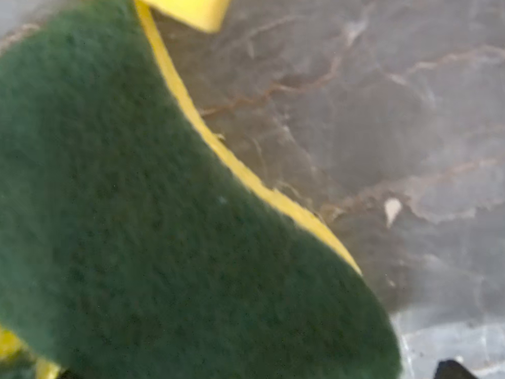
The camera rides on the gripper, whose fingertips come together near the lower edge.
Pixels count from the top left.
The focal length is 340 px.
Estimate the sideways and vertical offset of the scourer at 267,321 from the gripper's line of sight. (in centimetres)
0.1 to the right and 2.3 up
Camera distance of the scourer at 267,321? (in centimetres) Number only.
8.1
